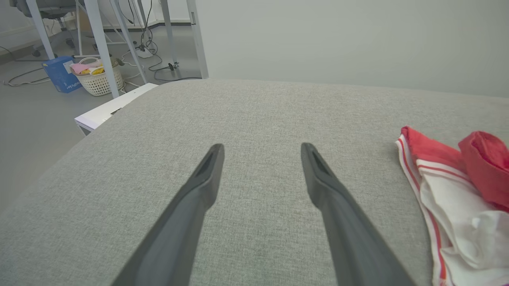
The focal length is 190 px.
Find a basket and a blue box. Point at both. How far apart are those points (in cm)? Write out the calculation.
Basket: at (94, 82), depth ≈ 116.1 cm
Blue box: at (57, 66), depth ≈ 118.2 cm
Difference in the image plane ≈ 30.7 cm
Depth difference = 118.2 − 116.1 = 2.1 cm
Total distance = √(difference in the image plane² + depth difference²) = √(30.7² + 2.1²) = 30.8 cm
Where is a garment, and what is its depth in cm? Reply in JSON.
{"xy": [467, 225], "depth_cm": 14.9}
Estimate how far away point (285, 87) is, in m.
0.385
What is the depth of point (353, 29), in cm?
51.5
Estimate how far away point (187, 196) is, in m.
0.071
